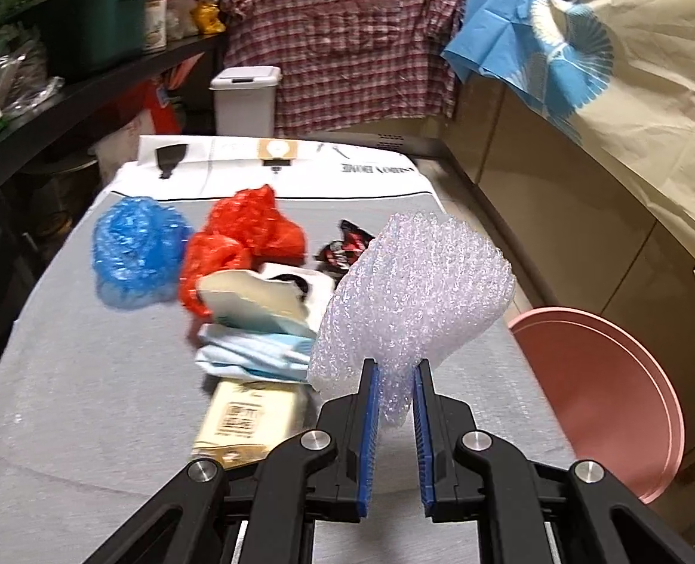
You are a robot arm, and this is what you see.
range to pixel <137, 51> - 511 millimetres
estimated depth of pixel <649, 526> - 38 millimetres
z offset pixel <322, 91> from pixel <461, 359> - 852 millimetres
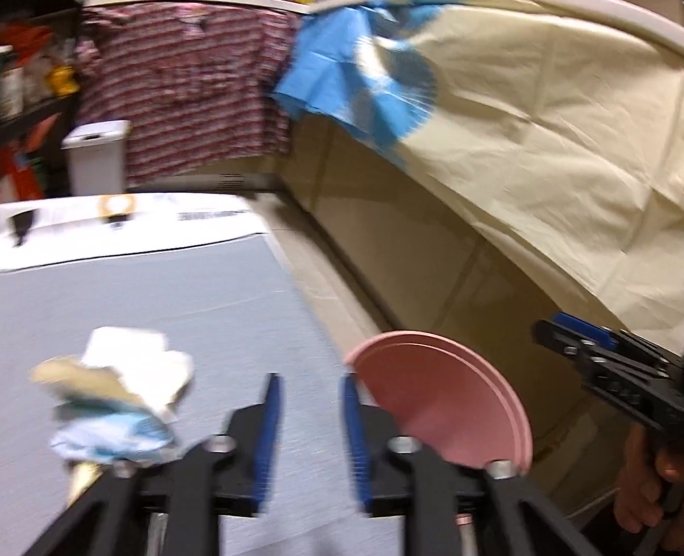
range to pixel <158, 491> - 54 millimetres
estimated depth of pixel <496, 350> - 492 millimetres
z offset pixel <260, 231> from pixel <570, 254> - 107 millimetres
